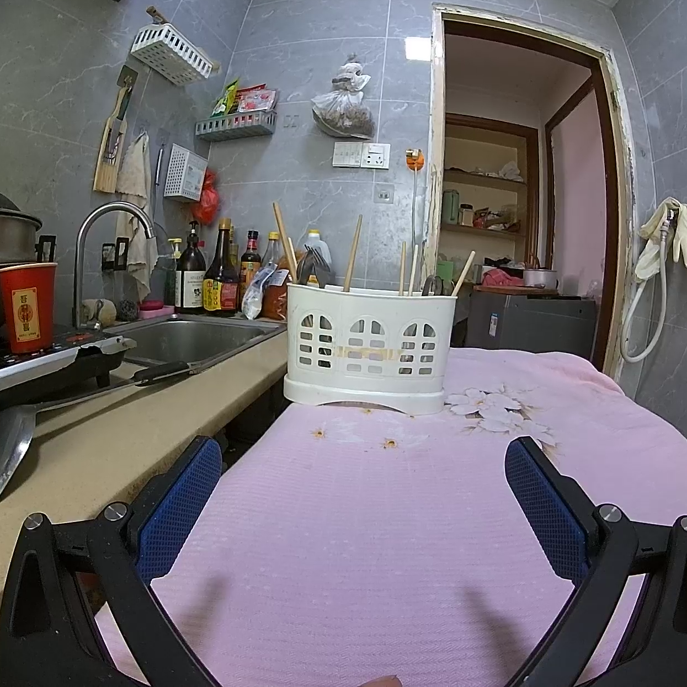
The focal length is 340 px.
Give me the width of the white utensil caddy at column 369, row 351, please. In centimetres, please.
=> 11.4
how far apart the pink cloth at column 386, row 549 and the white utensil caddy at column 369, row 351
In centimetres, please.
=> 21.1
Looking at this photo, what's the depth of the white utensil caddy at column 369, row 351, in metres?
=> 0.340
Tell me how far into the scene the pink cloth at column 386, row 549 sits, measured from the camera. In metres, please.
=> 0.155
